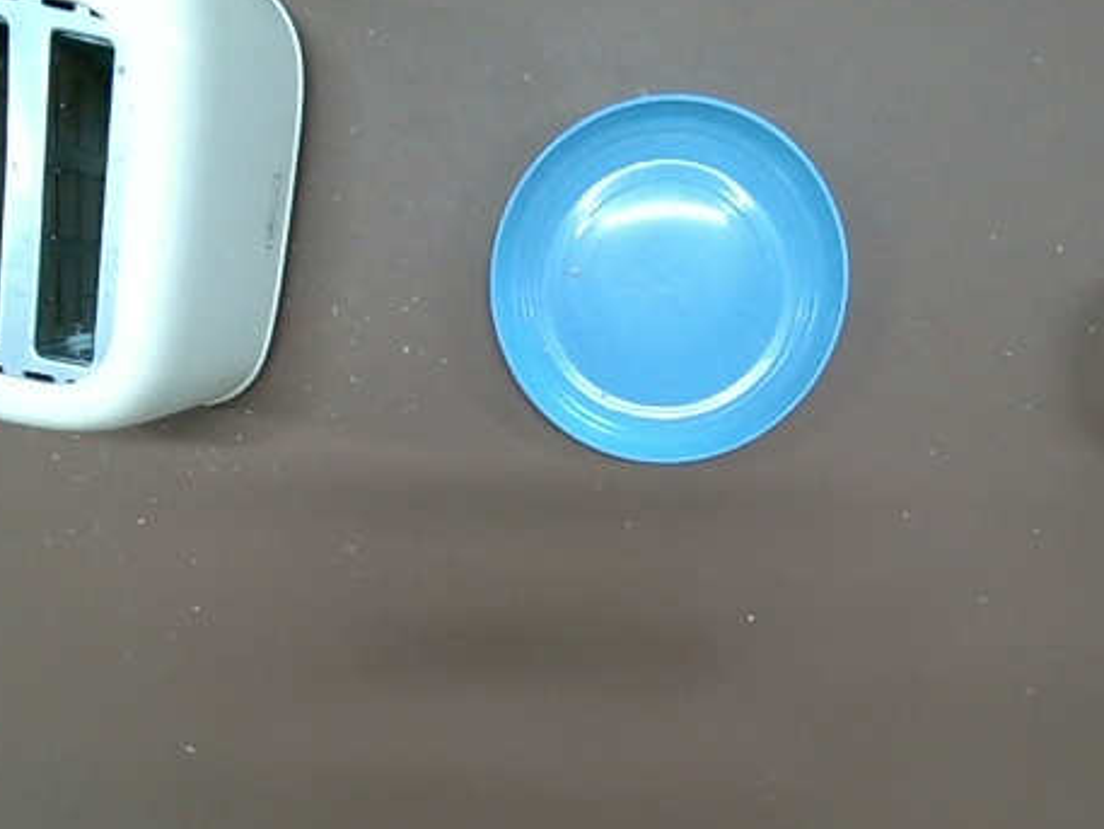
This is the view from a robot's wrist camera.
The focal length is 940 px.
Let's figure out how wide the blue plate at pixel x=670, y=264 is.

20 cm or so.

